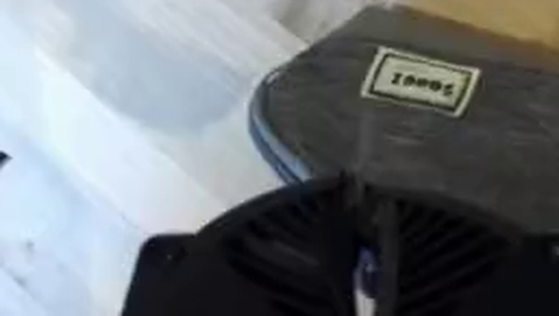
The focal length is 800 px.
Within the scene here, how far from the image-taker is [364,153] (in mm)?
232

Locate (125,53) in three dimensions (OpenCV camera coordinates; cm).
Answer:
(-7.3, -5.0, 39.0)

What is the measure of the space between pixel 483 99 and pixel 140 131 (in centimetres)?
20.3

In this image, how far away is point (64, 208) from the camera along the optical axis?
44.0 centimetres

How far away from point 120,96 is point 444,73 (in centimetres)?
19.5

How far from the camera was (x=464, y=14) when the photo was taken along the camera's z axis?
0.294m

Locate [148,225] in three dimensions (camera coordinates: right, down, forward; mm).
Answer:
(-65, 34, 409)

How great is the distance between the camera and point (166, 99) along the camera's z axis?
0.383 meters

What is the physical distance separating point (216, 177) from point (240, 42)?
0.066 m

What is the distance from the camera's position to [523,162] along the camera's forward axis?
22.4cm

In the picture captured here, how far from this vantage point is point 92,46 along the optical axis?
40.1 cm

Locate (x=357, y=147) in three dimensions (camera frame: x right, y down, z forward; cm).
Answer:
(2.3, -0.3, 23.3)

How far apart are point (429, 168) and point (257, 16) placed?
0.145 metres

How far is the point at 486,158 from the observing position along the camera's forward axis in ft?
0.741

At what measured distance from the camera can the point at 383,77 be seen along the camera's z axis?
0.258 m

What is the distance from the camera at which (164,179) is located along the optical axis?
0.396 m

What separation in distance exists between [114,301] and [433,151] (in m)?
0.258

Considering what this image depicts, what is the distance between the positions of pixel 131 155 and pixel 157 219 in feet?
0.111

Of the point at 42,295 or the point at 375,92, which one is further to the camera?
the point at 42,295
